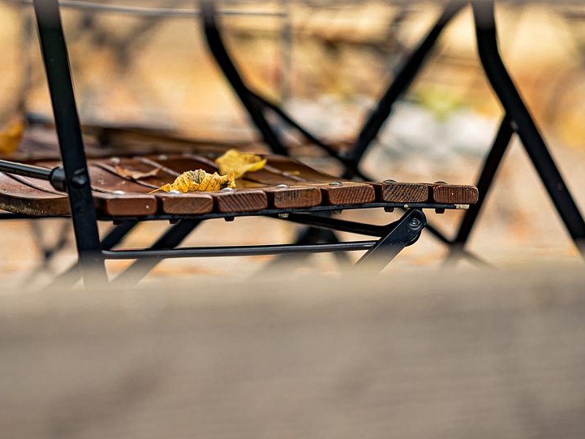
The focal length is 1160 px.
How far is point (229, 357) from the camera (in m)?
0.80
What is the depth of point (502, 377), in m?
0.83
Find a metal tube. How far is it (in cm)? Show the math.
Pixel: (240, 250)
Endpoints: (105, 255), (376, 243)
Apparent span = √((376 - 105)² + (255 - 243)²) = 271 px
Real span ≈ 26.0 cm
Distance from the camera = focal length · real span / apparent span = 1160 · 26.0 / 271 = 111.3 cm
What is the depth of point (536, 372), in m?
0.83
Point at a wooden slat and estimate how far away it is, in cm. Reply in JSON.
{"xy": [5, 190], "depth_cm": 122.7}
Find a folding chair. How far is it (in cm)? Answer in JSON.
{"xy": [131, 192], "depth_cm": 122.5}
